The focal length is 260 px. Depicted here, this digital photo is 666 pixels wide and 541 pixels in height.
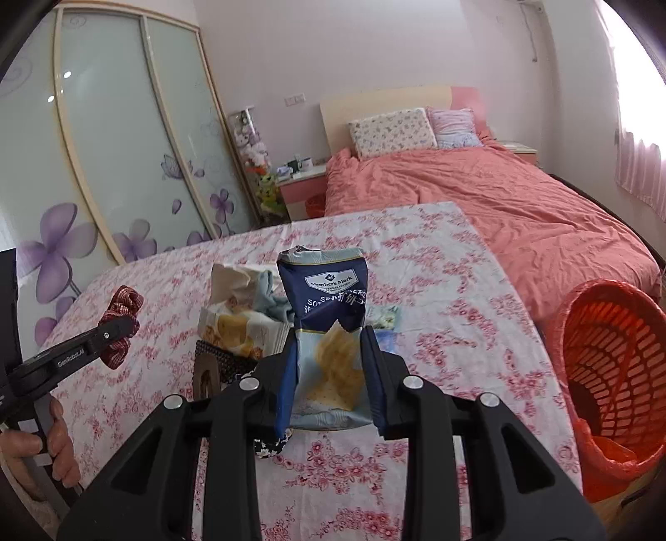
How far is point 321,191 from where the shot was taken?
194.4 centimetres

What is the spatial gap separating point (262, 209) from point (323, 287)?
2308mm

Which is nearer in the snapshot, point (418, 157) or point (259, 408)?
point (259, 408)

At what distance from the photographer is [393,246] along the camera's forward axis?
370mm

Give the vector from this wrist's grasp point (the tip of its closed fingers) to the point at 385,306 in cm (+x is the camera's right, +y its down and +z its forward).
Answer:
(5.7, 0.1, 14.7)

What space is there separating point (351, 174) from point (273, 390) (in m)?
1.604

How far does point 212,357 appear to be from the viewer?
238 millimetres

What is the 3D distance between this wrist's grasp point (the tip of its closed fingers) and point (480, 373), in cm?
15.0

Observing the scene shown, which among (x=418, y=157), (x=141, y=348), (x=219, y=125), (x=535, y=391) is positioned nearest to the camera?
(x=535, y=391)

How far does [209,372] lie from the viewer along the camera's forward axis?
0.743 ft

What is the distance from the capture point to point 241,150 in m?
1.928

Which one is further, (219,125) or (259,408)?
(219,125)

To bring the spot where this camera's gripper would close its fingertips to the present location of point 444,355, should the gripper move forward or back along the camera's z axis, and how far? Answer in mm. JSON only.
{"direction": "forward", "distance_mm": 84}

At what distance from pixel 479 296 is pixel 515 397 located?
12.8 cm

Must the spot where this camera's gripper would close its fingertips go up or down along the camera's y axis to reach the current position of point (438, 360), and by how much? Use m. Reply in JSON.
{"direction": "down", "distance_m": 0.044}

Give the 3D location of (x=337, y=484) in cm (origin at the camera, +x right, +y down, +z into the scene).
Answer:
(0.4, 15.9, 14.3)

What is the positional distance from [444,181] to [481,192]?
0.772 feet

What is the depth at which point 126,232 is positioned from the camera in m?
0.941

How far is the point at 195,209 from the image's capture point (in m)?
1.524

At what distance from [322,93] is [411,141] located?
34.36 inches

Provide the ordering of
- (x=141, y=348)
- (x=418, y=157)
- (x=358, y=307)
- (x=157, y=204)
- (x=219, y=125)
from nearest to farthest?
(x=358, y=307) < (x=141, y=348) < (x=157, y=204) < (x=418, y=157) < (x=219, y=125)

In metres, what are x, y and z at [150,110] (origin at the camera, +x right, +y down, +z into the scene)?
(-1.121, -0.994, 1.038)

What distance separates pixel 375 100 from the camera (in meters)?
1.782

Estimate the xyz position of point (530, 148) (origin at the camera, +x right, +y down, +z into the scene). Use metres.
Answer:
(1.890, -1.178, 1.703)

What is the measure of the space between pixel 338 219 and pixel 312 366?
0.397 metres

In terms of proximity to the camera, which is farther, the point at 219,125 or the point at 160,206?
the point at 219,125

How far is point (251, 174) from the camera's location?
6.877ft
